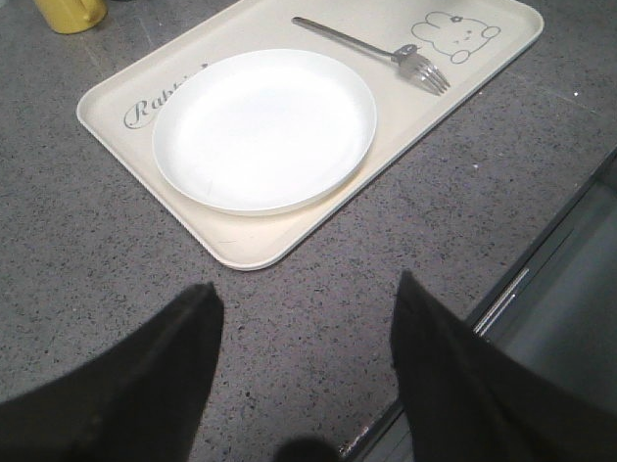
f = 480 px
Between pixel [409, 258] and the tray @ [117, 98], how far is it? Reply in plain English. I get 0.315 m.
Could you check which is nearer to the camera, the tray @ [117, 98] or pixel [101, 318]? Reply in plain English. Pixel [101, 318] is closer to the camera.
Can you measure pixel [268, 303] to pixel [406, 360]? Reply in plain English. Roughly 0.217 m.
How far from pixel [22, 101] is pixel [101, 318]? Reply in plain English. Estimated: 0.273 m.
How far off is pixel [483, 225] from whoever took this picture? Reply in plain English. It's 0.339 m away.
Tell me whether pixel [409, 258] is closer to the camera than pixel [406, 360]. No
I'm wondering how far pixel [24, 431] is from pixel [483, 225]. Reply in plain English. Roughly 0.319 m in a straight line.
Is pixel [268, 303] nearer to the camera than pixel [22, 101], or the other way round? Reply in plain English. Pixel [268, 303], I think.
